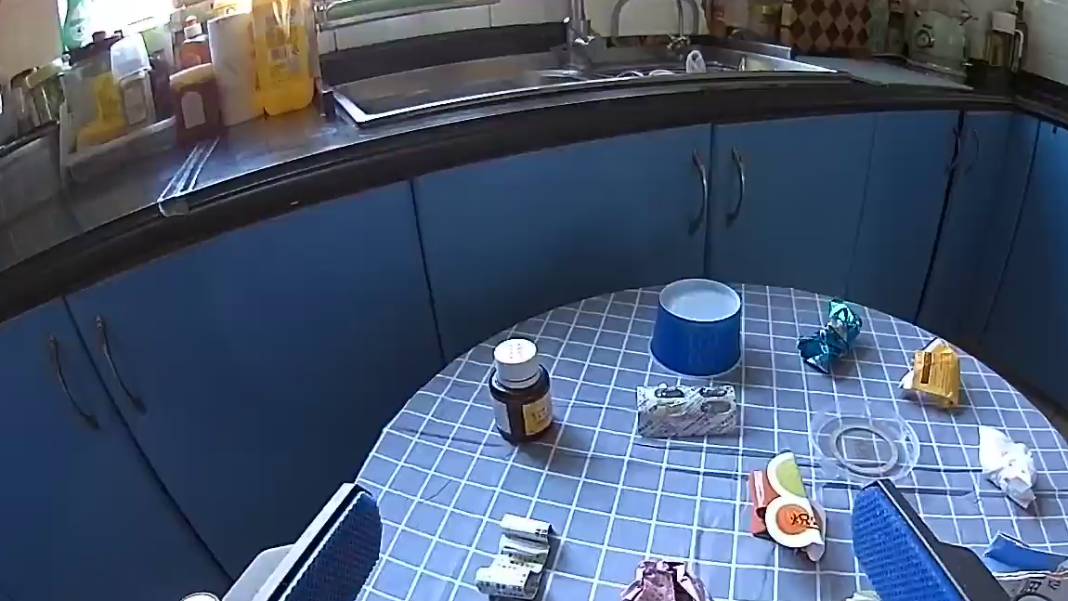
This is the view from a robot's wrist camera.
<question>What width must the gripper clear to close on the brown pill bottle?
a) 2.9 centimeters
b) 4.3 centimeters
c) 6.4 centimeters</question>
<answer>b</answer>
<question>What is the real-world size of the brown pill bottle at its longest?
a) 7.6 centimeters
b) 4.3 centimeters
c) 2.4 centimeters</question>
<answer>a</answer>
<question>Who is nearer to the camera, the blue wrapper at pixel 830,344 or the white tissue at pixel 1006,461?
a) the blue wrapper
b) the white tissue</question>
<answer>b</answer>
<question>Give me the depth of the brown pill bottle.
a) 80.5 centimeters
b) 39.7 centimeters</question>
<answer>b</answer>
